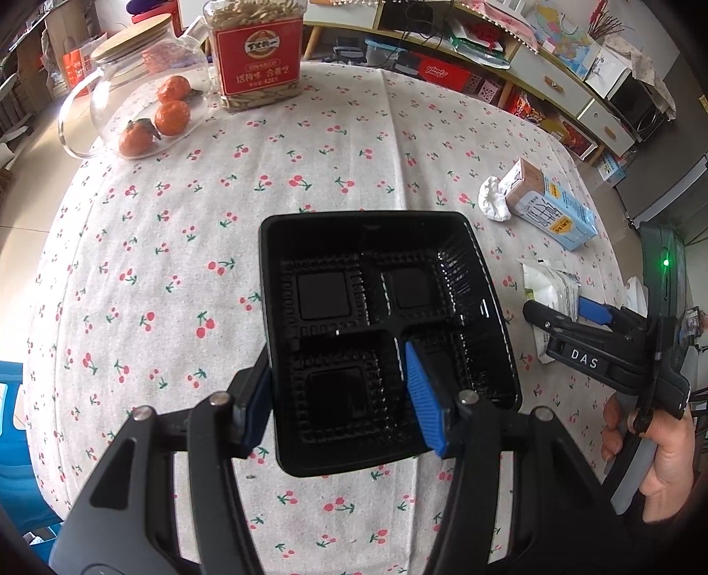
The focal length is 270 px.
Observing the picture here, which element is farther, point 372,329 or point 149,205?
point 149,205

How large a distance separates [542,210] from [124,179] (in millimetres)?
404

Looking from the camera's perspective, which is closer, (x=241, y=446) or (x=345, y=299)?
(x=241, y=446)

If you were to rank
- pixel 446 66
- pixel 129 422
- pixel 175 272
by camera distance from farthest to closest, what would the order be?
pixel 446 66
pixel 175 272
pixel 129 422

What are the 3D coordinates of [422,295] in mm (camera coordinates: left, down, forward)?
(-46, 10, 150)

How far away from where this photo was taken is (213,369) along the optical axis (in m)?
0.146

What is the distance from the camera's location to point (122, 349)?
13.7cm

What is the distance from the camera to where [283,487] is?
4.95 inches

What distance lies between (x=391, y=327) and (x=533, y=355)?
160 millimetres

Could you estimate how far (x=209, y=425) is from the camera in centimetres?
6.2

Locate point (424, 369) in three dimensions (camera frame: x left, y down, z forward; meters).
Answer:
(-0.030, 0.033, 0.092)

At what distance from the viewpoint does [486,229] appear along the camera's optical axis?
0.222m

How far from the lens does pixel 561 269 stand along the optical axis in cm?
22.3

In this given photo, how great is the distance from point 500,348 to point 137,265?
240 millimetres

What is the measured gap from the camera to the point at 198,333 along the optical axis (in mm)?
153

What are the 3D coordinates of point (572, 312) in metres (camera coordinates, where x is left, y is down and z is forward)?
(-0.216, 0.033, 0.186)

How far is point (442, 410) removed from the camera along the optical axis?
0.070m

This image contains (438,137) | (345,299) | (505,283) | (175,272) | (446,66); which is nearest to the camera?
(345,299)

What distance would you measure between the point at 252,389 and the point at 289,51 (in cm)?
27.4

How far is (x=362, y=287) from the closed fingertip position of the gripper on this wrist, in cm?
3.5

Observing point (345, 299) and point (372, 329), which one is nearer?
point (372, 329)

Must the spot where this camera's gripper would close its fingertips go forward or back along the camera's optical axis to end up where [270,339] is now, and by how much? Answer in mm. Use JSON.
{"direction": "back", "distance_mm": 28}

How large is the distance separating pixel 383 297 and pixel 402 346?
0.032 meters

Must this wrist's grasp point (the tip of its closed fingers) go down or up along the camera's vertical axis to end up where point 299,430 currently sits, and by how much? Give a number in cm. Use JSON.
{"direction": "down", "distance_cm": 3.3}

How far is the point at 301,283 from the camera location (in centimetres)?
14.0

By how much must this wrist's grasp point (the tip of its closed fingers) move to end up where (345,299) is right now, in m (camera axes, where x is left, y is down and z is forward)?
(-0.002, -0.024, 0.010)

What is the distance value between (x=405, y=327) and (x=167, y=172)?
9.00 inches
